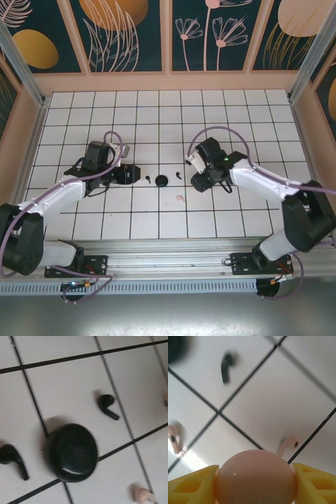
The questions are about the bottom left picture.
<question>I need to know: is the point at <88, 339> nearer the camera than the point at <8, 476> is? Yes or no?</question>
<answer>no</answer>
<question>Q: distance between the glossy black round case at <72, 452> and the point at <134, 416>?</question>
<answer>About 11.3cm.</answer>
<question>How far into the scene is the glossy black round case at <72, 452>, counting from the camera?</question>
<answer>The depth is 19.9cm.</answer>
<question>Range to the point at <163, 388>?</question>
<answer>The point at <163, 388> sits about 33.6cm away.</answer>
